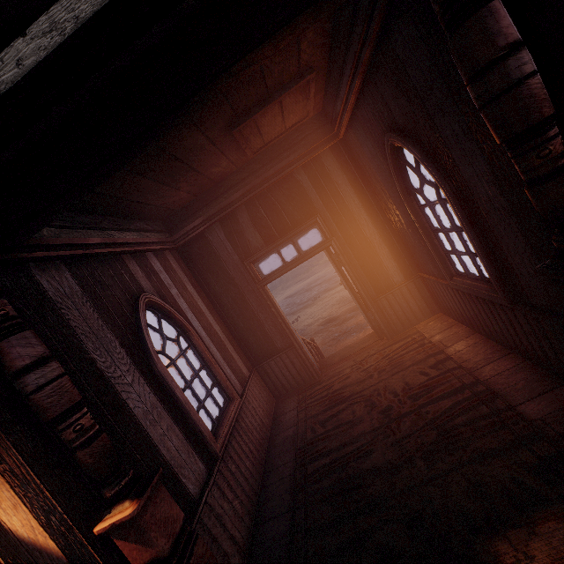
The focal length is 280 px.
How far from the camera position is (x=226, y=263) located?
18.5 ft

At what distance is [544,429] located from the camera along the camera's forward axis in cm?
252

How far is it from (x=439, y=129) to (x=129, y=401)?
12.8ft

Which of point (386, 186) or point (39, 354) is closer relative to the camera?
point (39, 354)

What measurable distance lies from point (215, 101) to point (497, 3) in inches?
100

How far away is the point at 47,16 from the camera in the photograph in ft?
4.40

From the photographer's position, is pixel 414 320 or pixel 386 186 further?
pixel 414 320

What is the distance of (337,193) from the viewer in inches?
207

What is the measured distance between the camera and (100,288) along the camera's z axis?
10.8 ft

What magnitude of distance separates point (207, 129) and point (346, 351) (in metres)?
4.82

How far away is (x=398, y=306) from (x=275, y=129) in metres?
3.85

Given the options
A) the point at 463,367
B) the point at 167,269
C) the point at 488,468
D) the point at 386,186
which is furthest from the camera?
the point at 167,269

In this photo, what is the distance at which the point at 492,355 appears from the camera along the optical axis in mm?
3660

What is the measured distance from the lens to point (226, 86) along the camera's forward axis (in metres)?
2.07

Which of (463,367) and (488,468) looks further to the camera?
(463,367)

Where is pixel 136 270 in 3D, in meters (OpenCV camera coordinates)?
(-2.13, -0.16, 4.11)

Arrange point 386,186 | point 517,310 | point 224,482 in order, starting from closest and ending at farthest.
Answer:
point 517,310, point 224,482, point 386,186

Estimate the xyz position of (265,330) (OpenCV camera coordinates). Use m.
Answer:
(-0.33, 1.00, 5.78)

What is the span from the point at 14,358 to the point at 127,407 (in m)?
1.22

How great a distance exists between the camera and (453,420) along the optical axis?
10.1 feet

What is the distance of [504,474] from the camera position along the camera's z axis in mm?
2344

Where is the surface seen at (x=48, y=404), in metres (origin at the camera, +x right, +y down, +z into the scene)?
(-1.53, 0.80, 1.85)

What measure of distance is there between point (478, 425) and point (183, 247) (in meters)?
5.31
